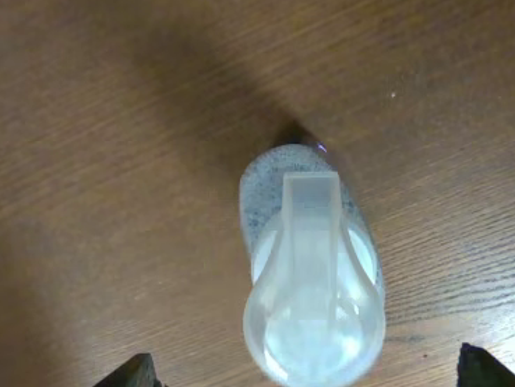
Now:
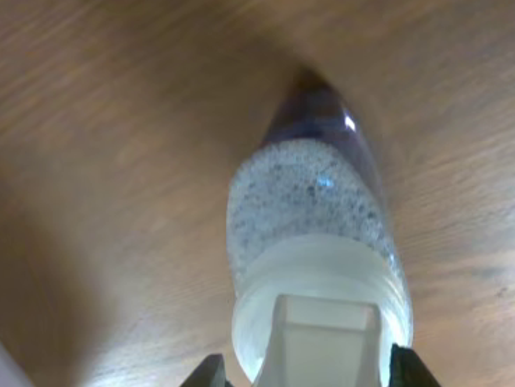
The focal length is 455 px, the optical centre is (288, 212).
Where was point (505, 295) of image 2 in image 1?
[429, 358]
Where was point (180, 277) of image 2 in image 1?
[155, 344]
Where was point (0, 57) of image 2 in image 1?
[26, 156]
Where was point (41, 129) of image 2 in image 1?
[49, 213]
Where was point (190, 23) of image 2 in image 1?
[182, 137]
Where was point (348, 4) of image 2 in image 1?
[300, 130]
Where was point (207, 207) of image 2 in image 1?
[184, 281]
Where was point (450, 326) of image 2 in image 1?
out of view
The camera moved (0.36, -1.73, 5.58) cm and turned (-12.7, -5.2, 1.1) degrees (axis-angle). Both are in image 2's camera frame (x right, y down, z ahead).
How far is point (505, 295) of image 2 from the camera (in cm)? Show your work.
Match in image 1: (429, 358)
Lens distortion: small
Corrected for the turn = (429, 358) rotated by (12.7, 5.2, -1.1) degrees = (470, 252)
Parallax in y = 252 - 295 = -43 px
Pixels from centre = 252 - 212 = 40 px
Depth = (focal length * move down - pixels from centre * move ahead) / parallax = (455 * (-1.73) - 40 * 5.58) / (-43) = (-787.15 - 223.2) / (-43) = -1010.35 / (-43) = 23.5 cm
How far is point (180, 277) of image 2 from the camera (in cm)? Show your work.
Match in image 1: (155, 344)
Lens distortion: small
Corrected for the turn = (155, 344) rotated by (12.7, 5.2, -1.1) degrees = (204, 240)
Parallax in y = 240 - 277 = -37 px
Pixels from centre = 240 - 212 = 28 px
Depth = (focal length * move down - pixels from centre * move ahead) / parallax = (455 * (-1.73) - 28 * 5.58) / (-37) = (-787.15 - 156.24) / (-37) = -943.39 / (-37) = 25.5 cm
